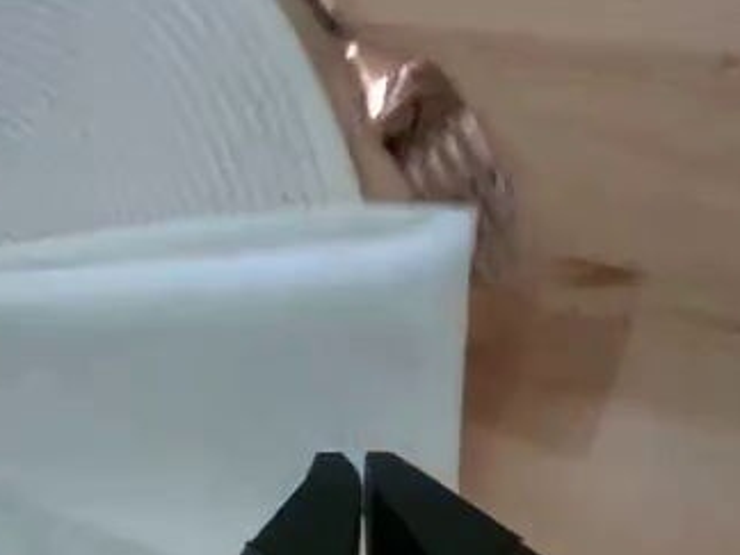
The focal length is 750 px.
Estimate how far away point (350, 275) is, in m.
0.192
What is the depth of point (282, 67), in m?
0.203
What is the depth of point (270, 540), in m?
0.076
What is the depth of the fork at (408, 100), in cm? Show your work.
Physical size ≈ 2.2 cm
Opposite edges: (371, 124), (448, 75)
Size in pixels = √((448 - 371)² + (124 - 75)²) = 91 px
Distance = focal length · physical size / size in pixels = 750 · 2.2 / 91 = 18.1 cm
